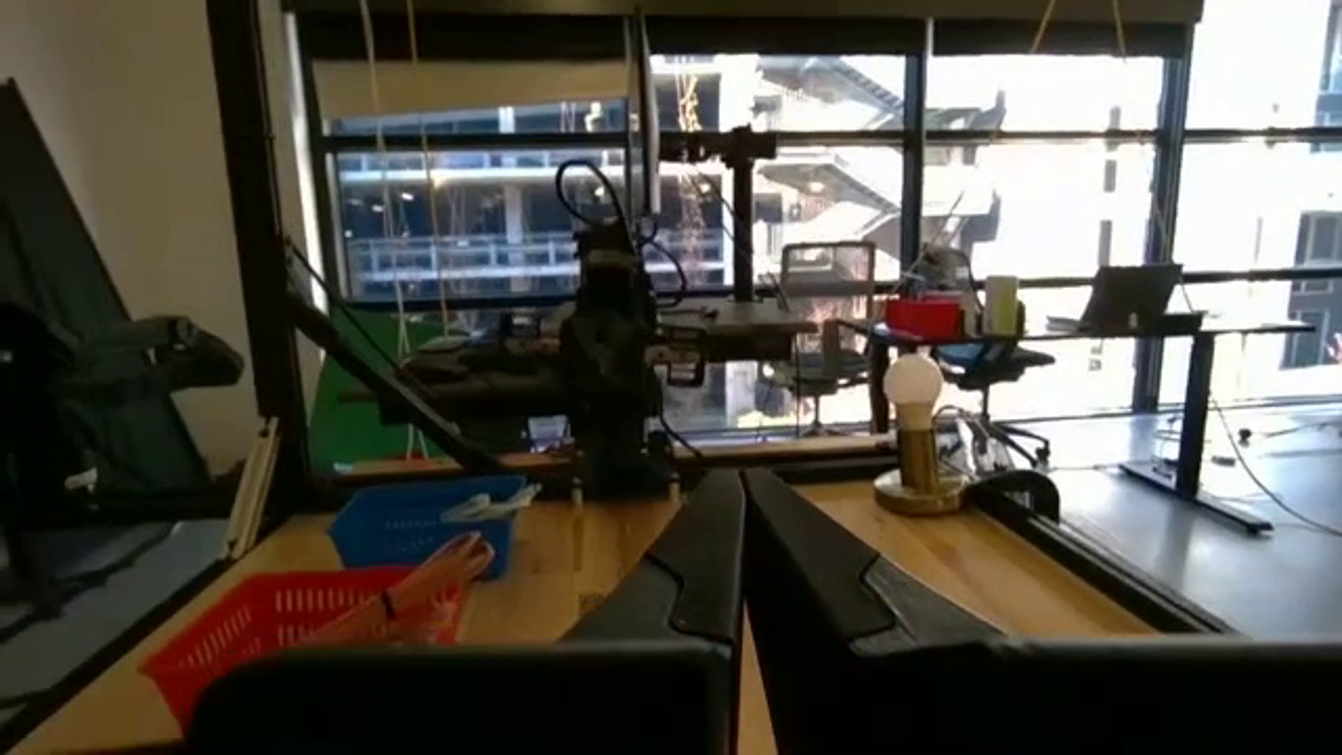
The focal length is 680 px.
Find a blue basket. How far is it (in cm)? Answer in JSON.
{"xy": [388, 531], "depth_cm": 55.5}
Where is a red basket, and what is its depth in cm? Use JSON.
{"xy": [277, 607], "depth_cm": 46.7}
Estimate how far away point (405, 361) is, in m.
1.165
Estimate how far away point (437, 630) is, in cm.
38.9
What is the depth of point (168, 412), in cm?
297.7
